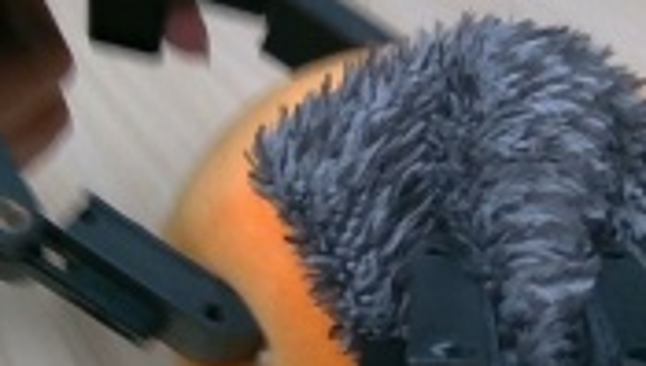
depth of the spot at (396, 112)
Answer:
4.8 in.
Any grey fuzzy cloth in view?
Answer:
Yes.
